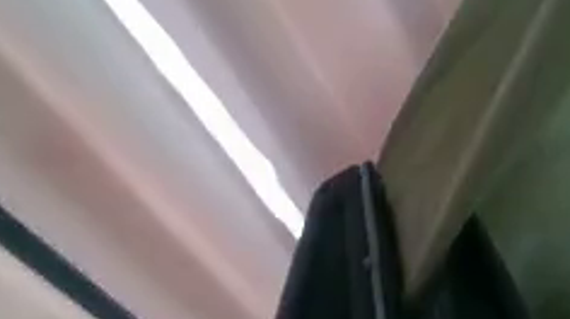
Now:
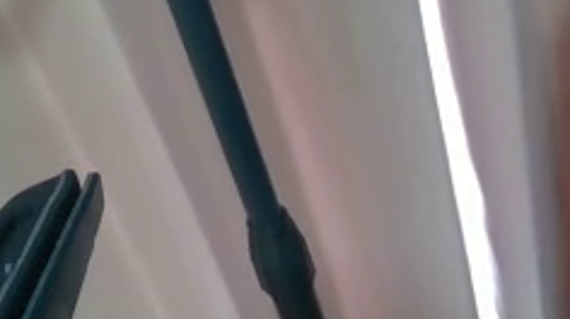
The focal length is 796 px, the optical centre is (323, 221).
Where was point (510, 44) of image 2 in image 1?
out of view
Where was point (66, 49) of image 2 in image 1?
out of view
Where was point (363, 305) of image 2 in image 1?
[119, 159]
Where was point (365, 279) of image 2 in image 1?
[108, 135]
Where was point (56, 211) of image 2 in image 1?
on the gripper
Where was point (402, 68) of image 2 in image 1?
out of view
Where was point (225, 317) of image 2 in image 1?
out of view
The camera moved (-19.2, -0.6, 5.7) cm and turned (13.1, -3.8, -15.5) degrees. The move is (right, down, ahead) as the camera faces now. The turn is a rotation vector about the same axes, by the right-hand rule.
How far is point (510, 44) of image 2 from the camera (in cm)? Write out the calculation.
Match in image 1: out of view, so can't triangulate
Depth by eye ~ 56.1 cm
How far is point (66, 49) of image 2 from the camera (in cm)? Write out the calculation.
Match in image 1: out of view, so can't triangulate
Depth by eye ~ 52.7 cm
